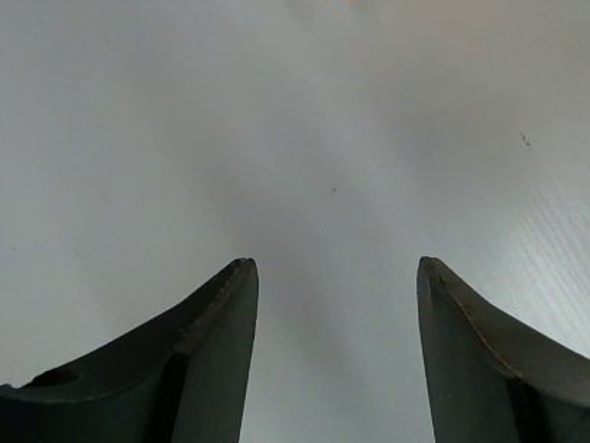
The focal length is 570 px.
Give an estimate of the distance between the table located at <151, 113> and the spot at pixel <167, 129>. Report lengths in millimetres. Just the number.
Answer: 12
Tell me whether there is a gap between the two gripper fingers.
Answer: Yes, the two fingers are apart with a gap between them.
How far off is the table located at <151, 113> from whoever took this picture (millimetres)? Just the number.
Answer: 281
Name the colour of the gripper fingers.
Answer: Dark grey to black
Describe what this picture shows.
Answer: Two gripper fingers reach in from the bottom of the view over a mostly bare, pale surface with a few small dark marks and soft shadows.
